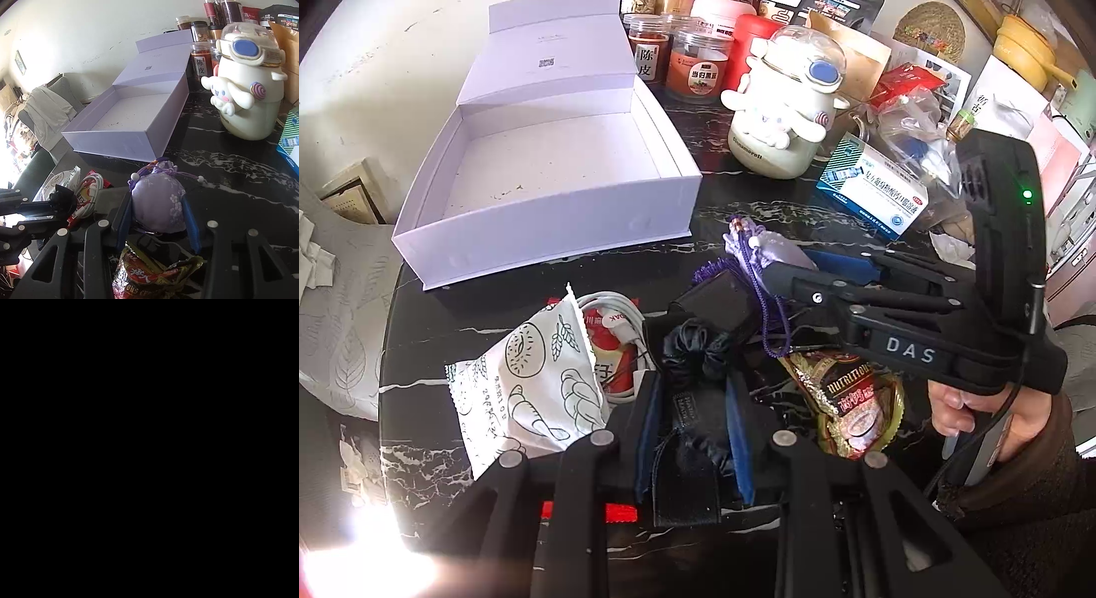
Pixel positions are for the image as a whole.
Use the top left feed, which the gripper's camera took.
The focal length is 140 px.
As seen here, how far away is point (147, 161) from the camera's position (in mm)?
212

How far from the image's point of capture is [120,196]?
137 mm

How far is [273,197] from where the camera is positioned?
0.112m

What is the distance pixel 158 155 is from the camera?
0.203 m

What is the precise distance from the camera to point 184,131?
235 mm

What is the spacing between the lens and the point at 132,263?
9.0 cm

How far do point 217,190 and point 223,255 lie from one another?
111 millimetres

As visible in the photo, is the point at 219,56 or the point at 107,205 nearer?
the point at 107,205

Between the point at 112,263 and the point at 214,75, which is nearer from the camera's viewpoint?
the point at 112,263

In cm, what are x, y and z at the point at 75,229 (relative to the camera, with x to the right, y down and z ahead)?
(-11.2, 11.5, 16.4)

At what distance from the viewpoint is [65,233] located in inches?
2.45

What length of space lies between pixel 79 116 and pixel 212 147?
300mm

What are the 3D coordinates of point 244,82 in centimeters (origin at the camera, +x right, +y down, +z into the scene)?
(10.2, -7.6, 11.5)

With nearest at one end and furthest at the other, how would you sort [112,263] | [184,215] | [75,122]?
[184,215], [112,263], [75,122]

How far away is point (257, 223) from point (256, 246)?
3.40 inches

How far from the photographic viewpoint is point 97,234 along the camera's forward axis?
6.5 cm

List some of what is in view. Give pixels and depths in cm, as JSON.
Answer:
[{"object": "lilac drawstring pouch", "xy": [158, 202], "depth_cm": 10.8}, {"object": "black marble table", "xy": [238, 184], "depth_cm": 14.2}]

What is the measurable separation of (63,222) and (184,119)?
25.0cm
